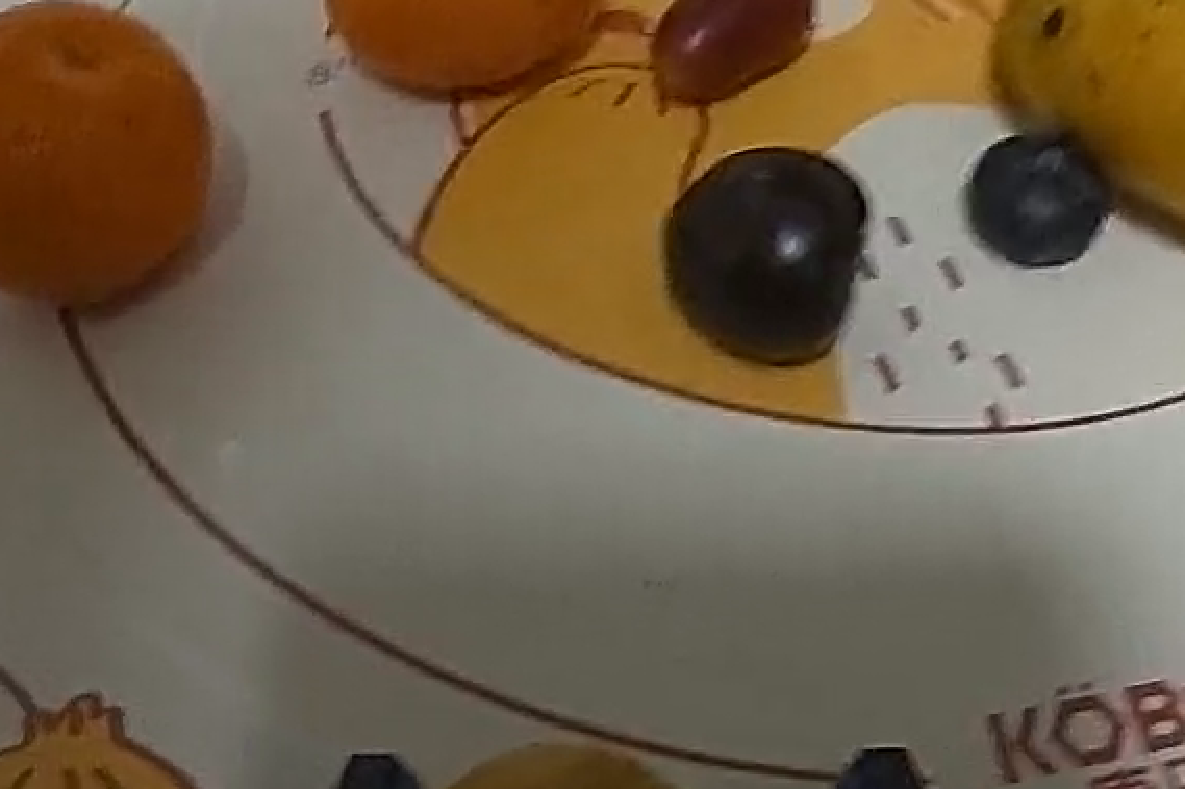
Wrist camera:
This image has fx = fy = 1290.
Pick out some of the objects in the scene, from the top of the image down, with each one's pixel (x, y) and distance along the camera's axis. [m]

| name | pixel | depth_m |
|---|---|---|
| blueberry | [1038, 200] | 0.176 |
| blueberry | [763, 248] | 0.160 |

